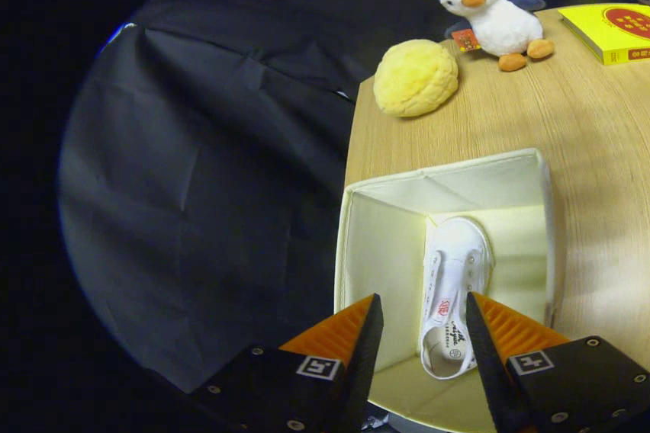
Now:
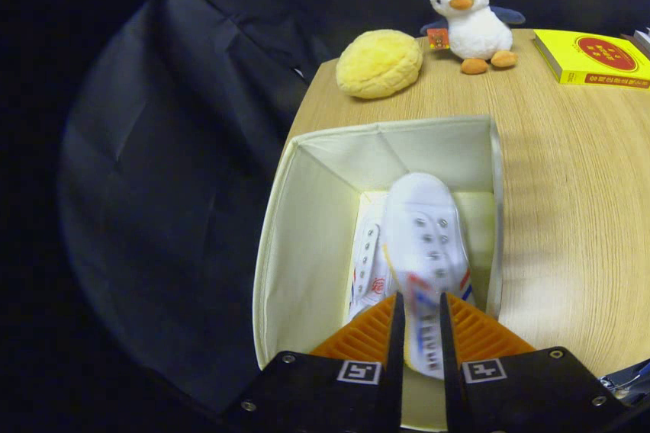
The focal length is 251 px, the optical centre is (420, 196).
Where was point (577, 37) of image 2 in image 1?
[603, 10]
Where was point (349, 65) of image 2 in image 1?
[385, 88]
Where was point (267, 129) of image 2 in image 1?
[326, 152]
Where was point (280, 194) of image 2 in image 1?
[346, 241]
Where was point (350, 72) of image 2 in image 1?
[388, 95]
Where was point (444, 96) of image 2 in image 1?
[490, 101]
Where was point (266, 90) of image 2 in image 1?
[315, 118]
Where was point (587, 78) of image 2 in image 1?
[629, 55]
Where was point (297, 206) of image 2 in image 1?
[365, 247]
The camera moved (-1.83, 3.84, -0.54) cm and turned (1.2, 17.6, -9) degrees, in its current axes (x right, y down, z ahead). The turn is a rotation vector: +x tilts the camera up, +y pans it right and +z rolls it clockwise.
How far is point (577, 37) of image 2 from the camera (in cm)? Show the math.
In image 1: (603, 10)
Lens distortion: too large to triangulate
Depth ≈ 33.8 cm
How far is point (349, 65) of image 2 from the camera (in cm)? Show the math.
In image 1: (385, 88)
Lens distortion: too large to triangulate
Depth ≈ 35.4 cm
